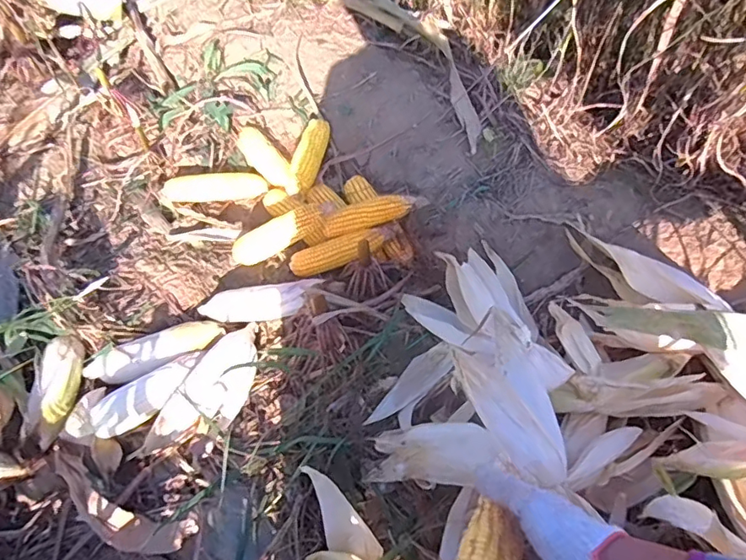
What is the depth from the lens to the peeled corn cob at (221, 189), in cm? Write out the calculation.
Edges: (161, 189), (268, 185)
True size across the line of sight: about 21.8 cm
Size in pixels = sqrt((268 - 161)^2 + (189 - 185)^2) = 107 px
Focal length: about 530 px
Distance from the camera = focal length * true size / size in pixels = 530 * 21.8 / 107 = 108.0 cm
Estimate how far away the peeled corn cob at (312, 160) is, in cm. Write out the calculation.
Edges: (326, 120), (300, 192)
True size across the line of sight: about 15.1 cm
Size in pixels = sqrt((326 - 300)^2 + (192 - 120)^2) = 77 px
Distance from the camera = focal length * true size / size in pixels = 530 * 15.1 / 77 = 103.9 cm
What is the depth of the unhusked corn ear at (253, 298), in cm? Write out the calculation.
Edges: (197, 311), (324, 281)
True size across the line of sight: about 22.2 cm
Size in pixels = sqrt((324 - 197)^2 + (311 - 281)^2) = 130 px
Distance from the camera = focal length * true size / size in pixels = 530 * 22.2 / 130 = 90.5 cm
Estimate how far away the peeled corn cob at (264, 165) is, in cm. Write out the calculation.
Edges: (239, 131), (297, 193)
True size across the line of sight: about 17.3 cm
Size in pixels = sqrt((297 - 239)^2 + (193 - 131)^2) = 85 px
Distance from the camera = focal length * true size / size in pixels = 530 * 17.3 / 85 = 107.9 cm
